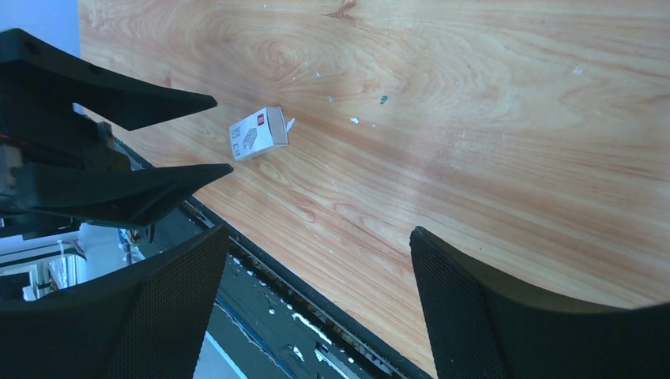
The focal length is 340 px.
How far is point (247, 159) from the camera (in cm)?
30.9
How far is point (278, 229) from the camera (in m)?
0.29
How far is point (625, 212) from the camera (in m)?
0.14
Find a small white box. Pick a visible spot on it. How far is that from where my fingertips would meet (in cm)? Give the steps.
Where the fingertips would meet: at (318, 232), depth ≈ 14.9 cm
Small white box: at (259, 134), depth ≈ 26.6 cm
Ahead = object depth - fingertip depth = 26.6 - 14.9 = 11.7 cm
Right of the fingertips ≈ -5.1 cm
Down from the fingertips ≈ -6.1 cm
Distance = sqrt(ahead^2 + right^2 + down^2) = sqrt(11.7^2 + (-5.1)^2 + (-6.1)^2) = 14.1 cm
